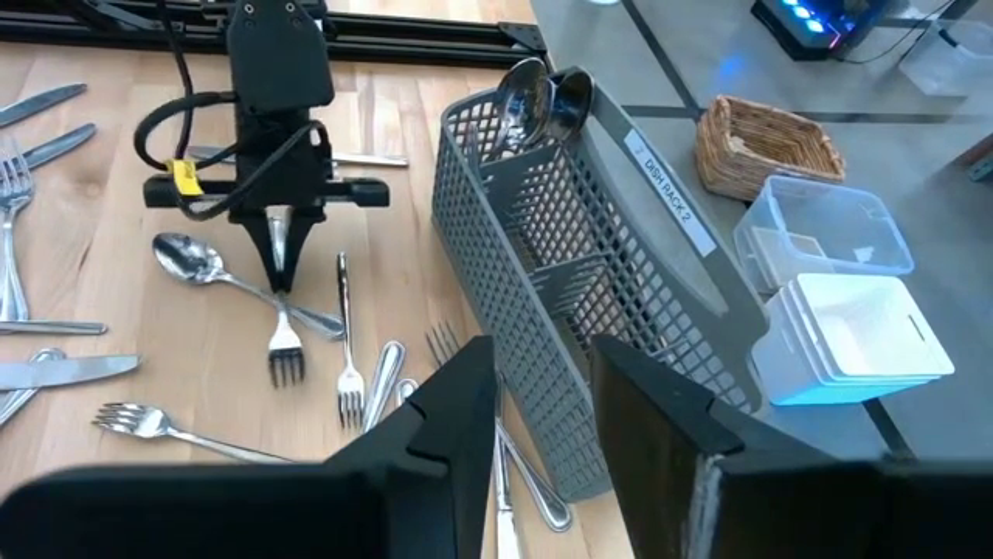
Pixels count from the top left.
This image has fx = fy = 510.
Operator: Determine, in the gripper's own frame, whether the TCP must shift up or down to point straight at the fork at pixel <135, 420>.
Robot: down
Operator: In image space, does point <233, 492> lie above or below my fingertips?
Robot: below
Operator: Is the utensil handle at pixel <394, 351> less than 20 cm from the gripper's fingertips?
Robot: nope
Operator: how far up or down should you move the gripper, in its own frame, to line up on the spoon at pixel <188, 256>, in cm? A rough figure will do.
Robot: 8 cm down
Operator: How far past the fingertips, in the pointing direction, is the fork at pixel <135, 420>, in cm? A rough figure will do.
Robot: about 21 cm
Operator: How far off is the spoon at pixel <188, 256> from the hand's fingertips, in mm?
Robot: about 429 mm
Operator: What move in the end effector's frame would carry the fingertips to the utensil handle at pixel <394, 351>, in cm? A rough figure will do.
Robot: 10 cm to the left, 16 cm down, 29 cm forward
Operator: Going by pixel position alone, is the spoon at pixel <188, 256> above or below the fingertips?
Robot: above
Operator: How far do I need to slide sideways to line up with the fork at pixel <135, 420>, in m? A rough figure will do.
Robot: 0.28 m to the left
